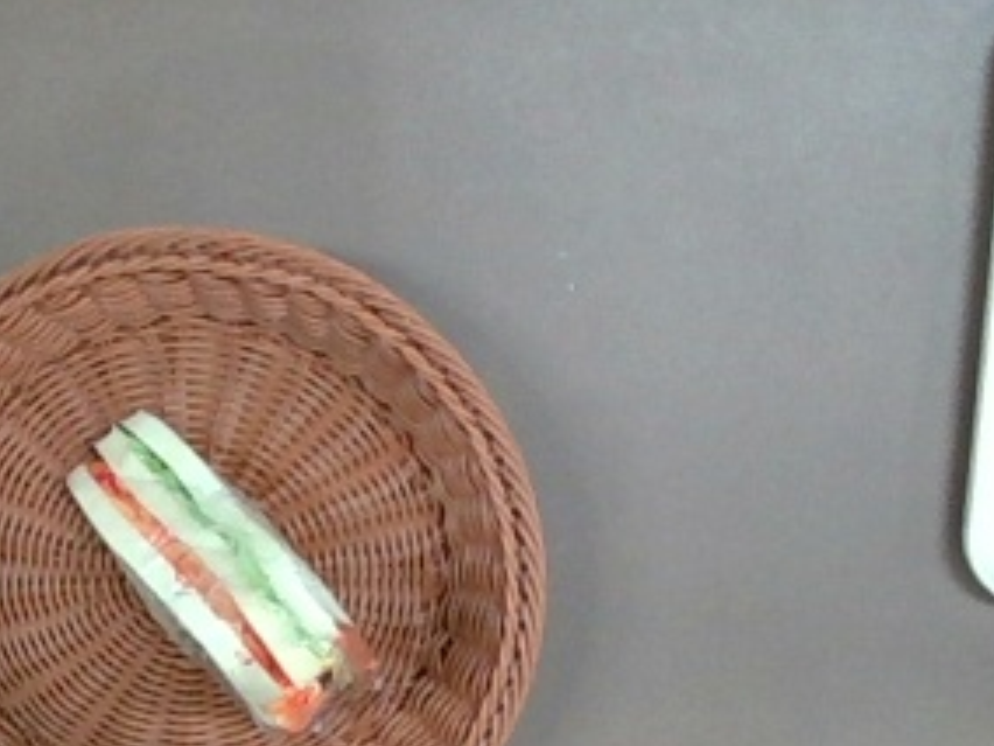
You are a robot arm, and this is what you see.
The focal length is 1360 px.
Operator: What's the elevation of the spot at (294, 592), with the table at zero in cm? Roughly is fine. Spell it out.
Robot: ten centimetres
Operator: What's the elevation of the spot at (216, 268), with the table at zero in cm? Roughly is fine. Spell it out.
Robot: six centimetres
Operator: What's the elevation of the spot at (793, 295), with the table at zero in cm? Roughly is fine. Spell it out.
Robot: zero centimetres
